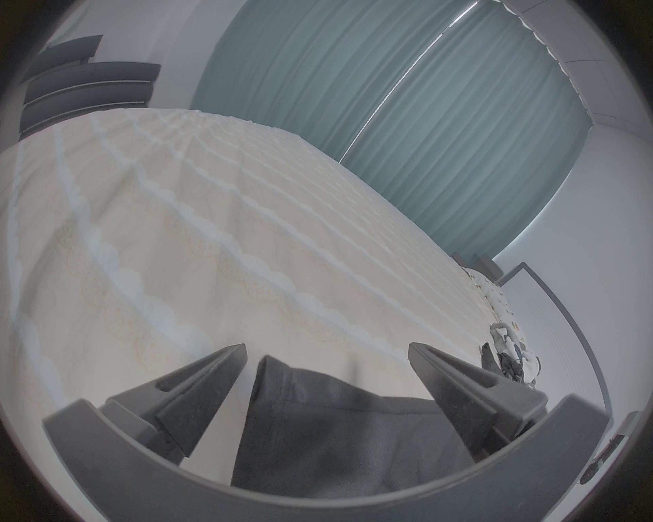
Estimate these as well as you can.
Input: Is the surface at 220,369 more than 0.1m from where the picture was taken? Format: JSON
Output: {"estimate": false}
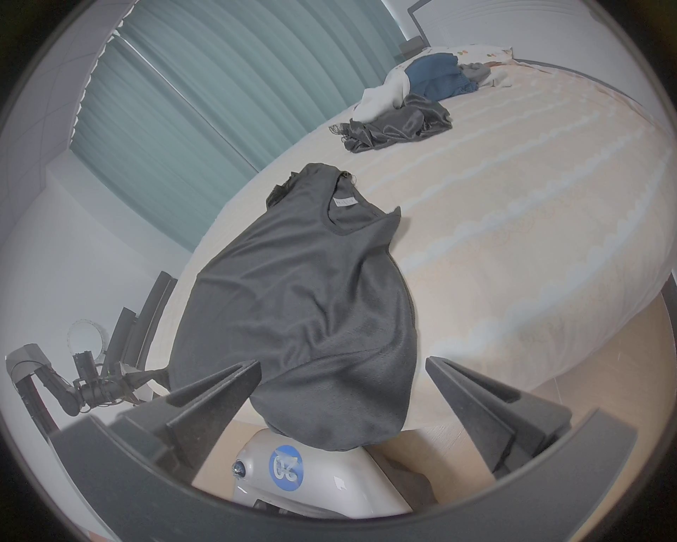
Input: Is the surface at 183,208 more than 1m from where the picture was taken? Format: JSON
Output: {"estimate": true}
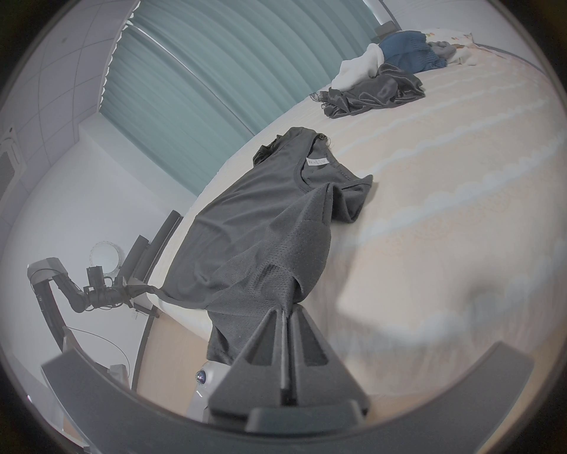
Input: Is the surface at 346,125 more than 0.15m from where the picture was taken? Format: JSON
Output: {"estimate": true}
